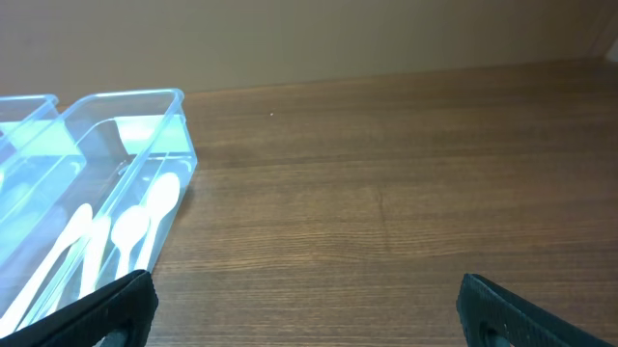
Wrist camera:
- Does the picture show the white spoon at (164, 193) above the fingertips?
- Yes.
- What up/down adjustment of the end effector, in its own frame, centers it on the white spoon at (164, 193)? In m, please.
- It's 0.099 m down in the gripper's frame.
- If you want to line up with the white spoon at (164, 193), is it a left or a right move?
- Left, as far as I can tell.
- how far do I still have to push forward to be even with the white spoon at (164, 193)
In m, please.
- Approx. 0.242 m.
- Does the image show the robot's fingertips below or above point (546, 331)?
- In the image, the robot's fingertips are above point (546, 331).
